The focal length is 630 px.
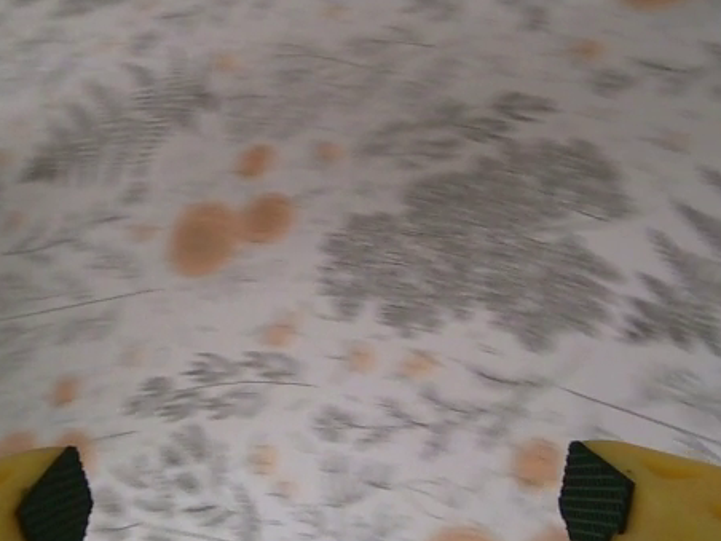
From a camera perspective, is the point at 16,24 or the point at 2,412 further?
the point at 16,24

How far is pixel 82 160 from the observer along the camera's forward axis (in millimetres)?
408

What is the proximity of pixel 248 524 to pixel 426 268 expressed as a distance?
5.99 inches

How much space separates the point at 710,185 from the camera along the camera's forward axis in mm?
288

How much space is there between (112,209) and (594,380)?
29.4cm

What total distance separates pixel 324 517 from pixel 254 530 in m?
0.04

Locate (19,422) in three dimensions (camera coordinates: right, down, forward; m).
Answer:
(-0.203, 0.090, 0.362)

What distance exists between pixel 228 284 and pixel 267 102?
116mm

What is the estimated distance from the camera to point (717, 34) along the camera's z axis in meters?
0.31

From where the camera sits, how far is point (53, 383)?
36.2 centimetres

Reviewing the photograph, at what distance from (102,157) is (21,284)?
9.9 centimetres

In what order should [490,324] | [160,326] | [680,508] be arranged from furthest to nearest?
[160,326] → [490,324] → [680,508]

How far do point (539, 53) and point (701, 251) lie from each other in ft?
0.43

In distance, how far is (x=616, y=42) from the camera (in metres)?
0.32

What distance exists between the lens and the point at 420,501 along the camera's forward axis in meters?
0.29

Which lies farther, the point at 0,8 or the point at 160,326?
the point at 0,8

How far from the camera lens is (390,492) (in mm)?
290

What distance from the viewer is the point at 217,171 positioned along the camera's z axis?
0.37 m

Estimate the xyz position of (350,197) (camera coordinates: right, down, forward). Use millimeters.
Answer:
(-6, -40, 340)

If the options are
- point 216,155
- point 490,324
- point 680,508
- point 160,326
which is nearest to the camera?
point 680,508

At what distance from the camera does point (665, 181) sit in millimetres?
295

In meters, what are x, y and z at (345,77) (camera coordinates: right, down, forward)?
(-0.009, -0.114, 0.364)

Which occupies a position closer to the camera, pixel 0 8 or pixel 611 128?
pixel 611 128
